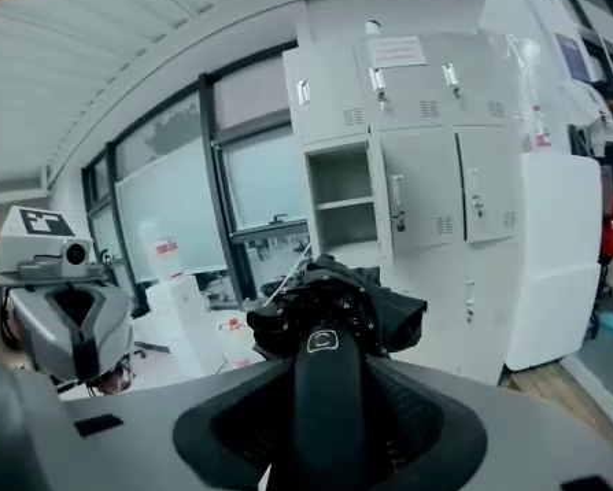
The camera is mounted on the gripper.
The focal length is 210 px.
For this image, determine the depth of point [207, 255].
A. 1116 mm
B. 1963 mm
Answer:
B
If I'm looking through this camera, how far away is point [420, 257]?
A. 206 mm
B. 110 mm
C. 384 mm
D. 717 mm
Answer:
D
Estimate how far point [420, 257] lies from point [203, 264] in the physical scene.
A. 2748 mm
B. 1954 mm
Answer:
B
How much distance separates the camera from point [449, 110]?
A. 309 mm
B. 590 mm
C. 161 mm
Answer:
B
